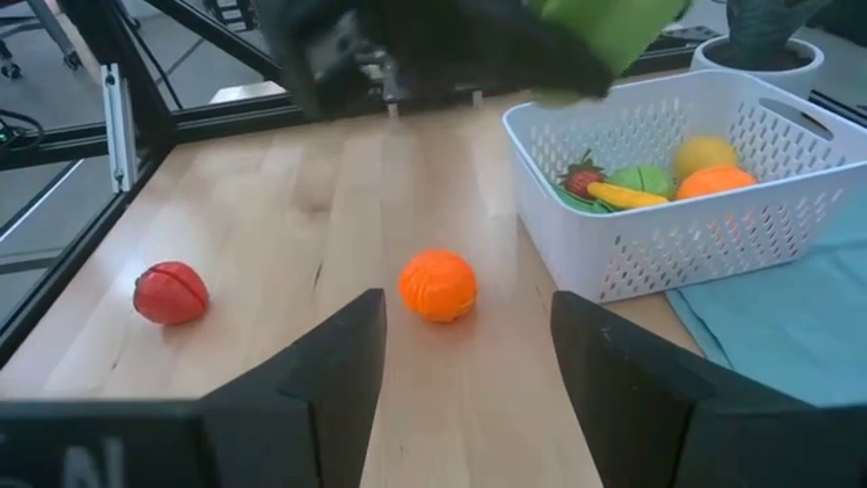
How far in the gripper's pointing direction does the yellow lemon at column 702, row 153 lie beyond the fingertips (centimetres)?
25.0 centimetres

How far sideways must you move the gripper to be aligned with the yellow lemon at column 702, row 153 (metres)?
0.201 metres right

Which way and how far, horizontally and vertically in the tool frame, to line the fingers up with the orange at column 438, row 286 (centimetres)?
0.7 centimetres left, 7.2 centimetres down

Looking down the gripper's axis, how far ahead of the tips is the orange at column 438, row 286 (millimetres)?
160 millimetres

